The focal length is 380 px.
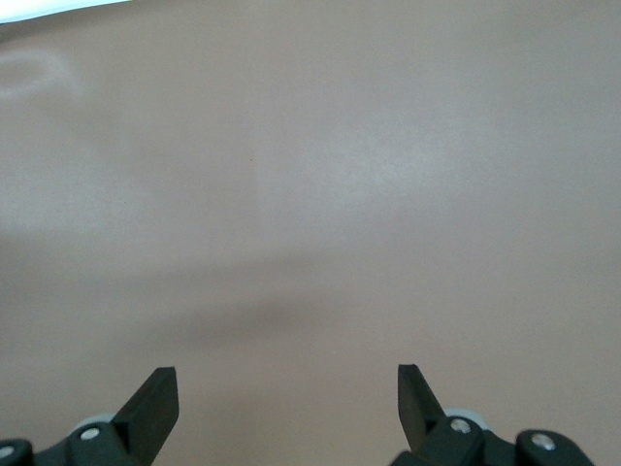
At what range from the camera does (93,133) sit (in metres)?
0.622

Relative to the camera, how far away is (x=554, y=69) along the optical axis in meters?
0.592

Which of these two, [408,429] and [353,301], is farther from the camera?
[353,301]

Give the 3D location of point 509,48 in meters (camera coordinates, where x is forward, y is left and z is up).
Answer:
(0.592, -0.314, 0.297)

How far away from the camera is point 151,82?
613mm

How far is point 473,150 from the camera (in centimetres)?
60.9

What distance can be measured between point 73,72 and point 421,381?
2.374 feet

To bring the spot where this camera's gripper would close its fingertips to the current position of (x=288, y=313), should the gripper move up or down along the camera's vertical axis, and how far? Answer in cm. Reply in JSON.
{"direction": "down", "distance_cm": 7.4}

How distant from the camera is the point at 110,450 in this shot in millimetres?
96

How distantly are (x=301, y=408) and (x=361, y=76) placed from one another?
0.571 m

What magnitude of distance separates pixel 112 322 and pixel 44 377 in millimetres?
162

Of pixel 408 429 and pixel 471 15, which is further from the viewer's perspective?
pixel 471 15

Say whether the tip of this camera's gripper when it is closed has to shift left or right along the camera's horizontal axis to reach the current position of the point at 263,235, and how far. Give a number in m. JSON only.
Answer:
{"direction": "left", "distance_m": 0.072}

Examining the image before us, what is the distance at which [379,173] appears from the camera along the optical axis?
2.023 ft

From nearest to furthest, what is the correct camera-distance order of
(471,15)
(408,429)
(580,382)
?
1. (408,429)
2. (471,15)
3. (580,382)

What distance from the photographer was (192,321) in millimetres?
647

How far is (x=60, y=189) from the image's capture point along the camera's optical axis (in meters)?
0.631

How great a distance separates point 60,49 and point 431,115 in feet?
2.021

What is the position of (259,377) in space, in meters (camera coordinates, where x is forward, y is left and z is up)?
(0.653, 0.093, -0.249)

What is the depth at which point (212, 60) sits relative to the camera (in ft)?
1.993

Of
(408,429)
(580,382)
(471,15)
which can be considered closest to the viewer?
(408,429)

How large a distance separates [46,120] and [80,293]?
29.7cm

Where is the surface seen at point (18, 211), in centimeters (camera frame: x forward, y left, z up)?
(63.5, 50.2, 4.0)

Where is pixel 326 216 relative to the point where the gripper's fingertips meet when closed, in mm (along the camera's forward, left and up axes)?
(462, -33, 89)

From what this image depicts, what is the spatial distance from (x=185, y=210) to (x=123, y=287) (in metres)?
0.175

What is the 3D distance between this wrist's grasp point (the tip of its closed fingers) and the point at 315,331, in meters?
0.492
